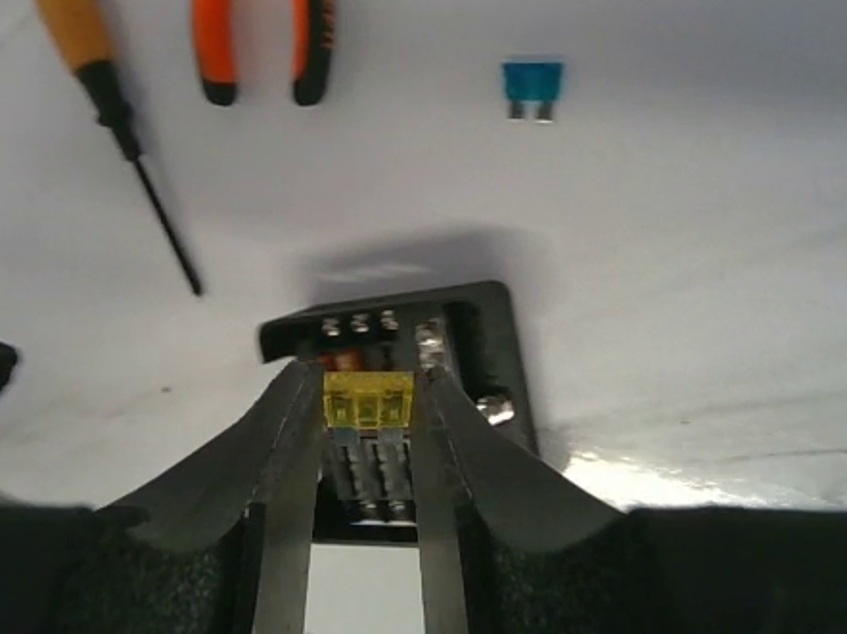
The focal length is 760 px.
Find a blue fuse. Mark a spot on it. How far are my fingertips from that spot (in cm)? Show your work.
Where the fingertips would meet: at (352, 381), depth ≈ 14.9 cm
Blue fuse: at (531, 79), depth ≈ 24.2 cm
Ahead = object depth - fingertip depth = 24.2 - 14.9 = 9.3 cm
Right of the fingertips ≈ 5.4 cm
Down from the fingertips ≈ -8.6 cm
Straight-line distance = √(ahead² + right² + down²) = √(9.3² + 5.4² + (-8.6)²) = 13.8 cm
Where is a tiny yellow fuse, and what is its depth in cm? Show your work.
Location: (361, 399)
Edges: (368, 372), (368, 428)
Size in the image = 428 - 372 = 56 px
Real size ≈ 1.1 cm
Depth = focal length × real size / size in the image = 760 × 1.1 / 56 = 14.9 cm
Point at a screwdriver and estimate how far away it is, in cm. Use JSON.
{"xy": [66, 6], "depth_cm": 30.7}
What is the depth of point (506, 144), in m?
0.252
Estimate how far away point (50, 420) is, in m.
0.392
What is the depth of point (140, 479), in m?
0.367
